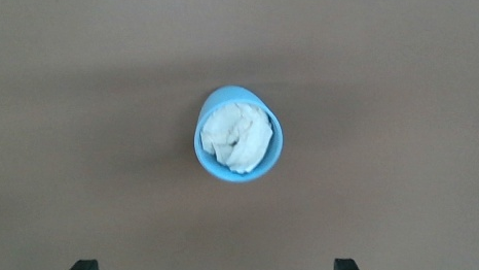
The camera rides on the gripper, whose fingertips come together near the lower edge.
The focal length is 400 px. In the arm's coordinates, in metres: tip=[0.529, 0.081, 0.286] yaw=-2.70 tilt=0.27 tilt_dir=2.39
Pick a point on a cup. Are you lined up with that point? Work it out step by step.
Cup: pixel (231, 94)
Going straight down, the gripper lands at: (207, 111)
Offset right in the picture ≈ 0.024 m
Offset up in the picture ≈ 0.008 m
Picture right, in the arm's axes = (cos(yaw), sin(yaw)) = (cos(-2.70), sin(-2.70)) = (-0.904, -0.427)
Picture up, in the arm's axes = (-sin(yaw), cos(yaw)) = (0.427, -0.904)
Move = offset right · picture right + offset up · picture up = 0.024 · (-0.904, -0.427) + 0.008 · (0.427, -0.904) = (-0.018, -0.017) m
Goal = tip + move = (0.529, 0.081) + (-0.018, -0.017) = (0.511, 0.064) m
Length of the move = √((-0.018)² + (-0.017)²) = 0.025 m
Lined up (within 0.02 m)? 0.025 ≥ 0.02, so no
